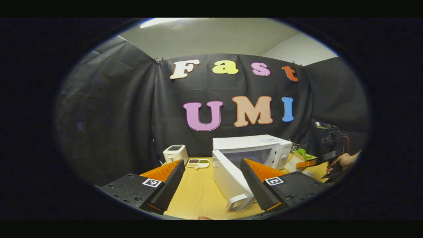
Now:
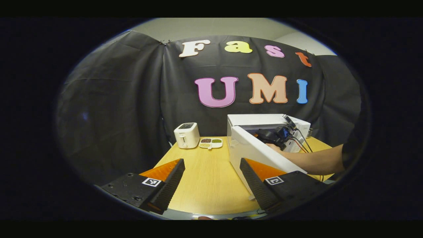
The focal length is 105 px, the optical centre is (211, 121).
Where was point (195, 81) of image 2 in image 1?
[184, 105]
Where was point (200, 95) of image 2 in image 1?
[188, 119]
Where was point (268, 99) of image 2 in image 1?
[252, 122]
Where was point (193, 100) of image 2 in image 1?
[182, 124]
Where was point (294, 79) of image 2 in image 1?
[280, 98]
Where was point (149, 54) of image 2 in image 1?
[142, 74]
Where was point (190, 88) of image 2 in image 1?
[179, 112]
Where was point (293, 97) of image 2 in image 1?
[278, 115]
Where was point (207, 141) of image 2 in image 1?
[195, 162]
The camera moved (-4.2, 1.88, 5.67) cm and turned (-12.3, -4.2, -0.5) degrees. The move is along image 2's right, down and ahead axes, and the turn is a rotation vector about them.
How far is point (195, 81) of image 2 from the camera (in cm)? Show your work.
Same point in image 1: (184, 105)
Lens distortion: too large to triangulate
Depth ≈ 74.3 cm
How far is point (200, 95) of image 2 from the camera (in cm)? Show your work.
Same point in image 1: (188, 119)
Lens distortion: too large to triangulate
Depth ≈ 77.2 cm
